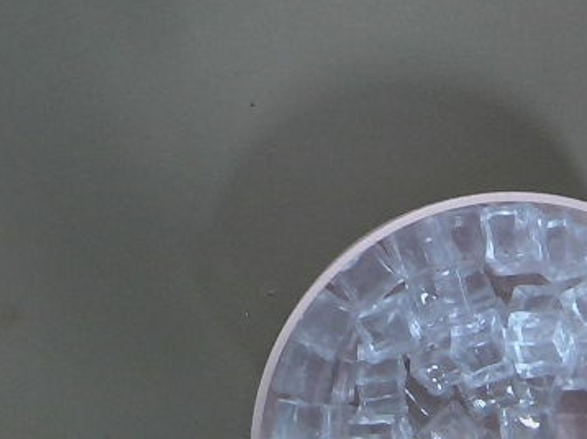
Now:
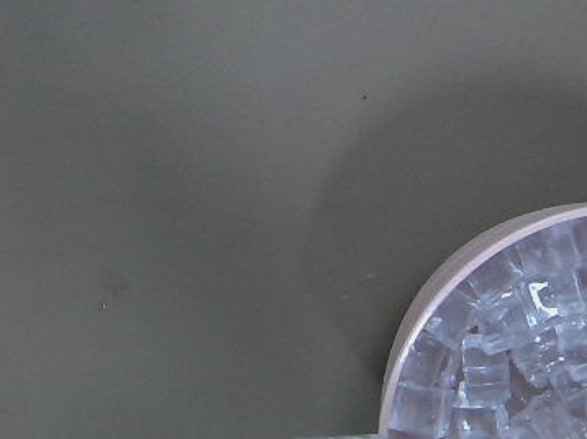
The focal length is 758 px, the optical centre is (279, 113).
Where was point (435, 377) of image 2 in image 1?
[323, 393]
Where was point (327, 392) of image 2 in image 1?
[234, 416]
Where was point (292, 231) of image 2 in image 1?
[187, 248]
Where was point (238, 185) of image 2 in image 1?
[128, 203]
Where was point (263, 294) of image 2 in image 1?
[160, 315]
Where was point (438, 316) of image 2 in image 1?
[313, 327]
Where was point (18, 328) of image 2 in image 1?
out of view
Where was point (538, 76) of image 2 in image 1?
[431, 73]
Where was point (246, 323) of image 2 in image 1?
[145, 347]
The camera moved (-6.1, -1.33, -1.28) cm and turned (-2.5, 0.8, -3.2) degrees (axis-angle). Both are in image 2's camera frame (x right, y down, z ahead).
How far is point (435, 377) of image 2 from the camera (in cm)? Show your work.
Match in image 1: (323, 393)
Lens distortion: small
Corrected for the turn = (323, 393) rotated by (2.5, -0.8, 3.2) degrees = (297, 358)
Parallax in x = 297 - 435 = -138 px
Pixels from centre = 297 - 279 = 18 px
Depth = (focal length · move right - pixels from centre · move ahead) / parallax = (758 · (-6.1) - 18 · (-1.28)) / (-138) = (-4623.8 - (-23.04)) / (-138) = -4600.76 / (-138) = 33.3 cm
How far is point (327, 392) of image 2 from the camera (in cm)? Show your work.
Match in image 1: (234, 416)
Lens distortion: small
Corrected for the turn = (234, 416) rotated by (2.5, -0.8, 3.2) degrees = (209, 375)
Parallax in x = 209 - 327 = -118 px
Pixels from centre = 209 - 279 = -70 px
Depth = (focal length · move right - pixels from centre · move ahead) / parallax = (758 · (-6.1) - (-70) · (-1.28)) / (-118) = (-4623.8 - 89.6) / (-118) = -4713.4 / (-118) = 39.9 cm
